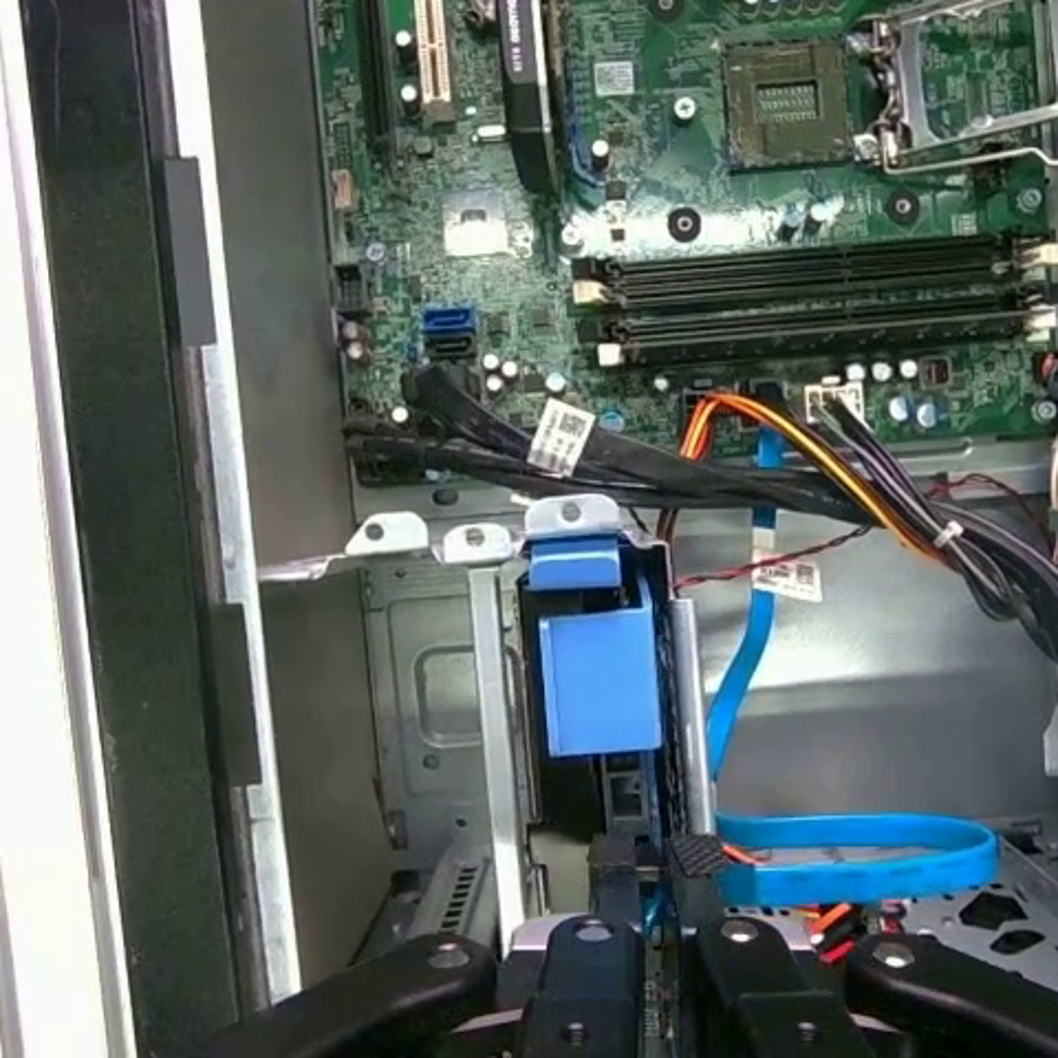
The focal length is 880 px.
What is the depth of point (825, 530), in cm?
32.1
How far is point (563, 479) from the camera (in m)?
0.240
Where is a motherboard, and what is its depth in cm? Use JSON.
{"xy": [616, 208], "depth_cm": 29.8}
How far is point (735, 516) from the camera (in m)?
0.318
